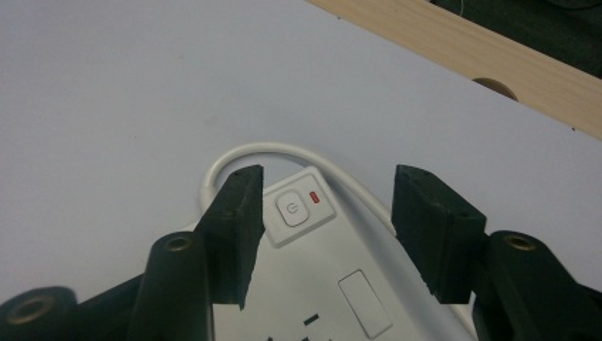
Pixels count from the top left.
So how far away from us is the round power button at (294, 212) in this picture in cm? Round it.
Roughly 16 centimeters from the viewpoint.
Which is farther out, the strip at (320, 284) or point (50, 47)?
Point (50, 47) is further.
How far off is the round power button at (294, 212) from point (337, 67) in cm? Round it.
About 13 centimeters apart.
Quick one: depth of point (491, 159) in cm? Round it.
About 21 centimeters.
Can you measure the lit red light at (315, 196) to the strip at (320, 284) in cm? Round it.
~4 centimeters
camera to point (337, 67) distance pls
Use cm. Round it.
24 centimeters or so.
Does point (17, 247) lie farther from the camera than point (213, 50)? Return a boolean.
False
